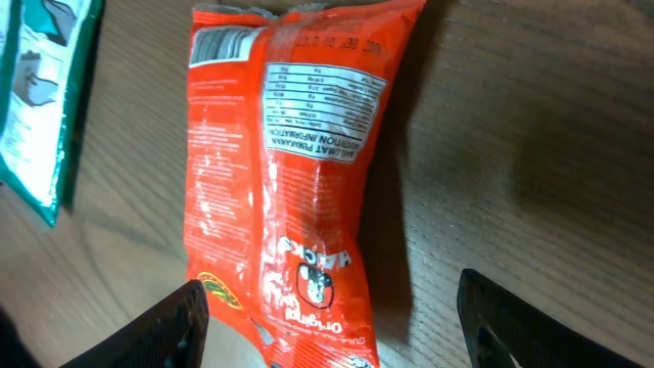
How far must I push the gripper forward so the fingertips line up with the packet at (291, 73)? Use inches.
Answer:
1.8
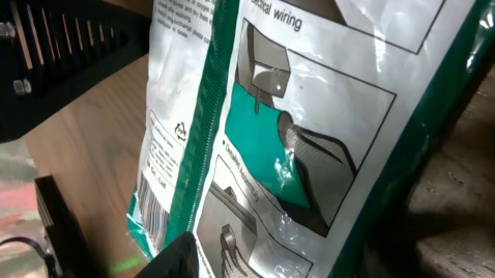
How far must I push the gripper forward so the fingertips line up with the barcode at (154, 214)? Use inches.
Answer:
2.2
